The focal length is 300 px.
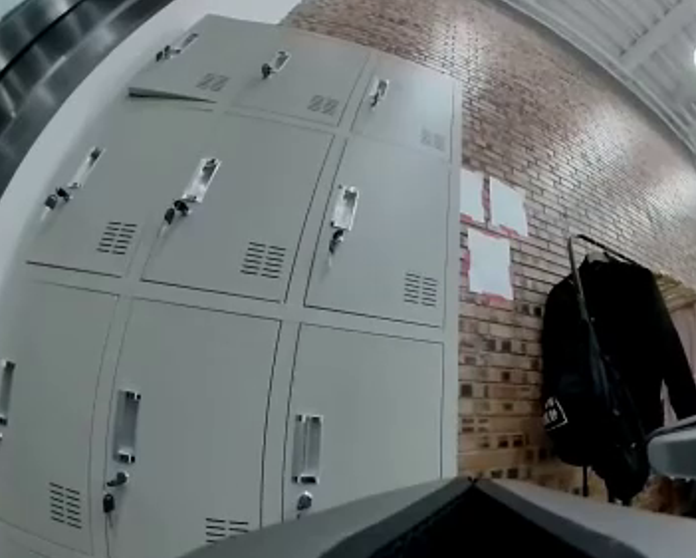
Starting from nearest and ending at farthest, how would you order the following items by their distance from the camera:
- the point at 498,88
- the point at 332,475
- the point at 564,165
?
the point at 332,475 → the point at 564,165 → the point at 498,88

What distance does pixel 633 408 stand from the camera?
563 mm

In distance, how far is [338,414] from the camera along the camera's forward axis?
471 millimetres

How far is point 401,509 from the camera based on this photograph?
73 millimetres

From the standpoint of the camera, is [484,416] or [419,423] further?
[484,416]

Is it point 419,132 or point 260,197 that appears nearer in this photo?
point 260,197

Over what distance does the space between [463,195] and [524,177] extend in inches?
17.68

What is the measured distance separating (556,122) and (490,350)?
5.804ft

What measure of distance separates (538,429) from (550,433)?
0.216 m

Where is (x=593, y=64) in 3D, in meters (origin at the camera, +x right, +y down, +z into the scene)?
(2.572, -2.758, 2.455)

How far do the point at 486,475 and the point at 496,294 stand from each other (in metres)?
0.687

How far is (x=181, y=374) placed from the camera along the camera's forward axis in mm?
473

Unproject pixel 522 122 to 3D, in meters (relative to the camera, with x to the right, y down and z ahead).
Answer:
(0.973, -1.011, 1.552)

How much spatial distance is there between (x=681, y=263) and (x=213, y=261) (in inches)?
115.19

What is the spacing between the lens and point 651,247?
1397 mm

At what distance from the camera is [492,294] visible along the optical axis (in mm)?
1066

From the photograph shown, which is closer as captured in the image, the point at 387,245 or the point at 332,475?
the point at 332,475

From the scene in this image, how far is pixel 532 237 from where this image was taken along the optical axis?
1.210m

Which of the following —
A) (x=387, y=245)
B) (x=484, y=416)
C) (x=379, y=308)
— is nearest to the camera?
(x=379, y=308)

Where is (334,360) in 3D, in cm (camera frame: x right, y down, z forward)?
(-2.7, 13.5, 50.7)

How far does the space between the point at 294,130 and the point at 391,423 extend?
655mm

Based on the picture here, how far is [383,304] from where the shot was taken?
0.559 metres

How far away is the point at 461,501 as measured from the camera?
7.8 cm
